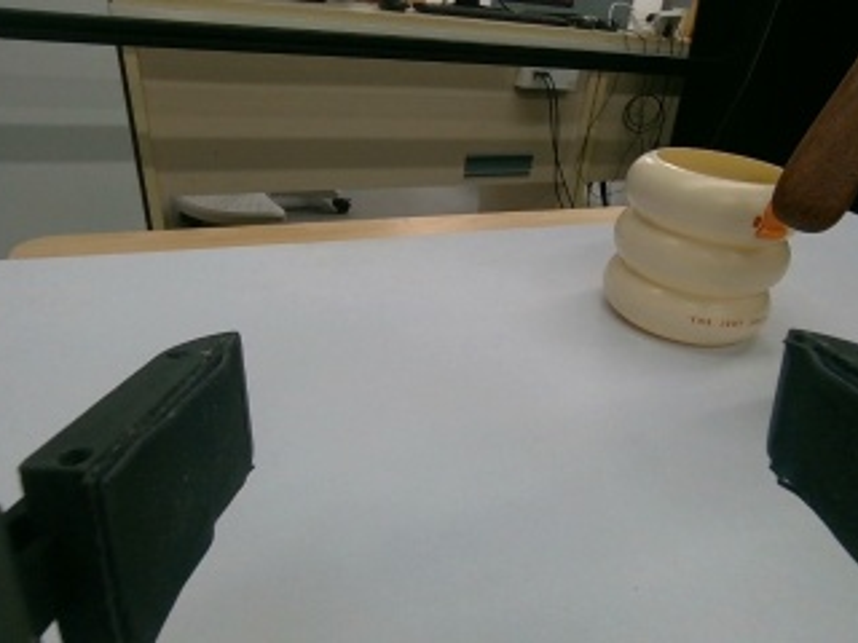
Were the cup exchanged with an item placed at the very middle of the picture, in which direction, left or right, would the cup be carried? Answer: left
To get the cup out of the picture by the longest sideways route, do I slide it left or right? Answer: left
